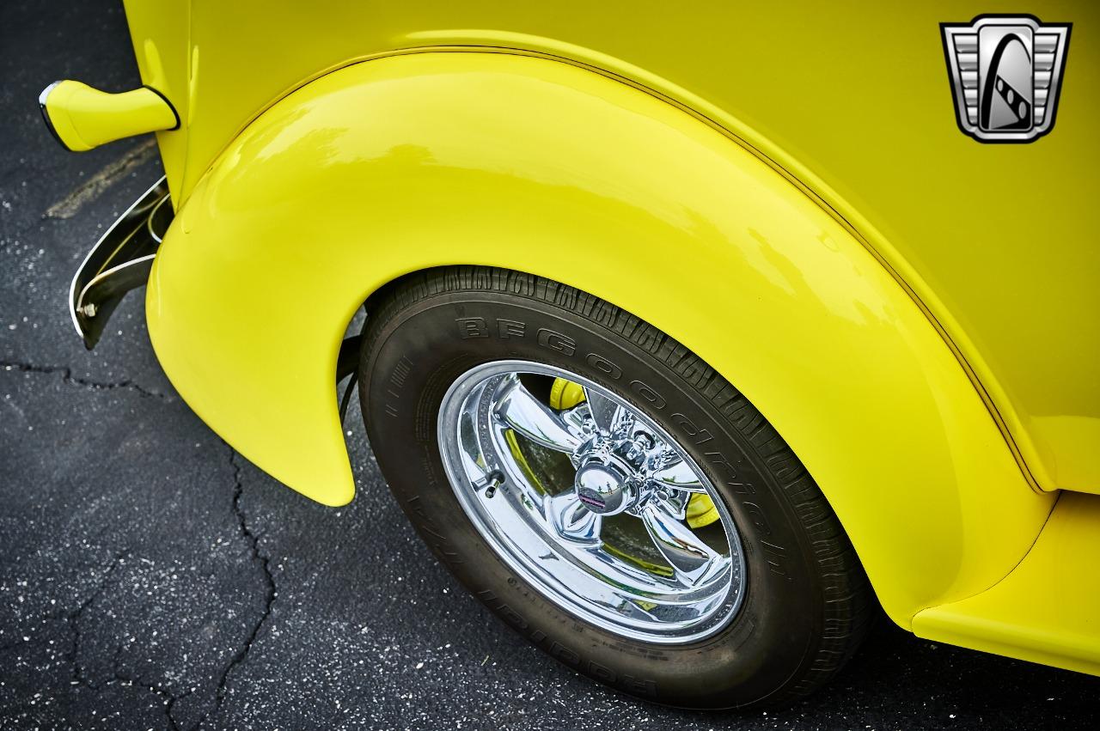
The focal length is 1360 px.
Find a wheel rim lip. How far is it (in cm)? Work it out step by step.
Pixel: (560, 580)
Edge pixels: (441, 404), (716, 632)
Size in the image = √((716 - 441)² + (632 - 404)²) = 357 px
Actual size ≈ 39.7 cm
Depth = focal length · actual size / size in the image = 1360 · 39.7 / 357 = 151.2 cm
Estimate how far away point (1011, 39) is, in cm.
107.1
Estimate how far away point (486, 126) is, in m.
1.24
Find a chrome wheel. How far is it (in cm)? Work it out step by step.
Pixel: (589, 503)
Edge pixels: (454, 385), (729, 620)
Size in the image = √((729 - 454)² + (620 - 385)²) = 362 px
Actual size ≈ 40.7 cm
Depth = focal length · actual size / size in the image = 1360 · 40.7 / 362 = 152.9 cm
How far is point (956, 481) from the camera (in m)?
1.21
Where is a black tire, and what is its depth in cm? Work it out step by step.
Pixel: (763, 503)
Edge pixels: (372, 301), (843, 662)
Size in the image = √((843 - 372)² + (662 - 301)²) = 593 px
Actual size ≈ 59.5 cm
Depth = focal length · actual size / size in the image = 1360 · 59.5 / 593 = 136.5 cm
